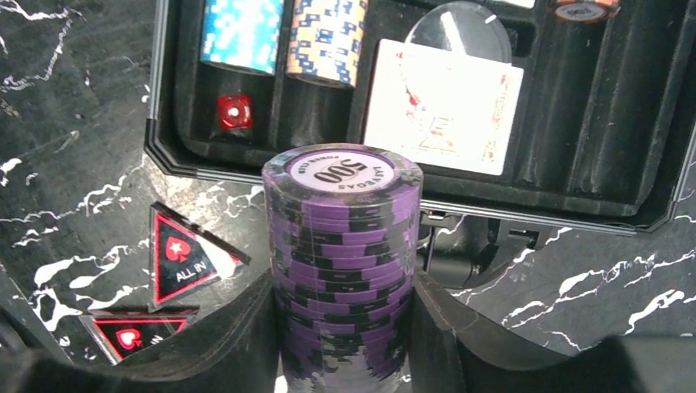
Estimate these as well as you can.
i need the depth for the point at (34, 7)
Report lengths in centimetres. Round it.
It's roughly 24 cm from the lens.
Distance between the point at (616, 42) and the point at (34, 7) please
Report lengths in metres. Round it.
About 0.36 m.
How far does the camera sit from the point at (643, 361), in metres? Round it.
That's 0.03 m.
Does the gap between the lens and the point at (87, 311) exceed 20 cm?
Yes
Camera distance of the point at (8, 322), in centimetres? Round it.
The point at (8, 322) sits about 27 cm away.
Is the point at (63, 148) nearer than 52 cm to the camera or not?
Yes
